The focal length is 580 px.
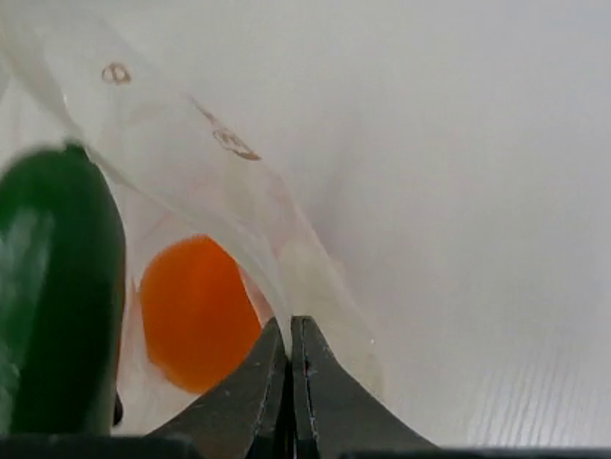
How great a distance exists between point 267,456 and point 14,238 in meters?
0.064

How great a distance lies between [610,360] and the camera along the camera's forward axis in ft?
0.963

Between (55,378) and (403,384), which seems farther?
(403,384)

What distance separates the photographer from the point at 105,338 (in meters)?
0.116

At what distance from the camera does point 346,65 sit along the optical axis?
0.354m

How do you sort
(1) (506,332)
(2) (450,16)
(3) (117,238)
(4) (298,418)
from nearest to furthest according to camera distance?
1. (4) (298,418)
2. (3) (117,238)
3. (1) (506,332)
4. (2) (450,16)

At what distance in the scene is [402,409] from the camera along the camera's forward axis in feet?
0.989

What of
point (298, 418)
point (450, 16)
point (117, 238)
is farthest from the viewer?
point (450, 16)

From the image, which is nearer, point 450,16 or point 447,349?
point 447,349

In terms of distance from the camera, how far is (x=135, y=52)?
1.233 feet

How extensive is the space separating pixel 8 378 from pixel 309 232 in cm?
23.6

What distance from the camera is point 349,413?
0.087 m

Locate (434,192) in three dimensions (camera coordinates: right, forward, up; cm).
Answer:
(7.3, 32.7, 2.1)

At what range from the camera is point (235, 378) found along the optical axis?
0.335ft

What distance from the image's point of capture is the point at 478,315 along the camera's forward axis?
1.010ft

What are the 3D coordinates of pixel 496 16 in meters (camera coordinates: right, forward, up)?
(0.114, 0.349, 0.127)

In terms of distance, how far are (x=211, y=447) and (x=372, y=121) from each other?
29.1 centimetres

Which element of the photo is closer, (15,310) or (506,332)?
(15,310)

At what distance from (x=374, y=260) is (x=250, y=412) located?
0.790 feet

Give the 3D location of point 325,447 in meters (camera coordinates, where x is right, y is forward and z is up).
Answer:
(0.003, 0.072, -0.028)

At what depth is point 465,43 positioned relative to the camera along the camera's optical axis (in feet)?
1.138

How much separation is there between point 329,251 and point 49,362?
231 millimetres

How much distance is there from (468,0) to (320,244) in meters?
0.174
